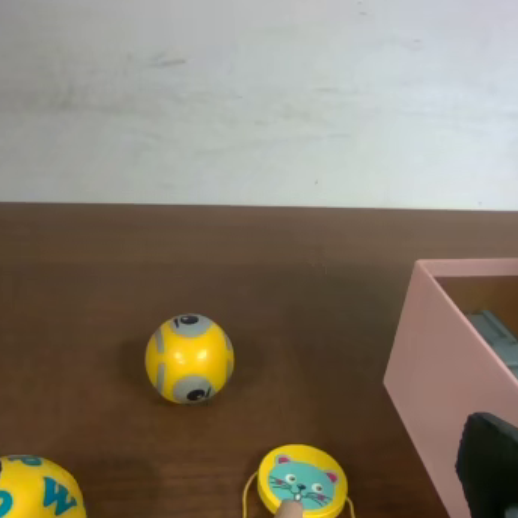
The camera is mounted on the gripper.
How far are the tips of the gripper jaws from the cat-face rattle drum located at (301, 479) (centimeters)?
20.0
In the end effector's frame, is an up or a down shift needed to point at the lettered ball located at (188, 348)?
down
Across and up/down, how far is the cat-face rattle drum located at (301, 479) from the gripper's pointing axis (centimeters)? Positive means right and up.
(4.0, -15.4)
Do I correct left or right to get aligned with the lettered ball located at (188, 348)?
left
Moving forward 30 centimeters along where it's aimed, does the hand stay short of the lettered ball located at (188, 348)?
no
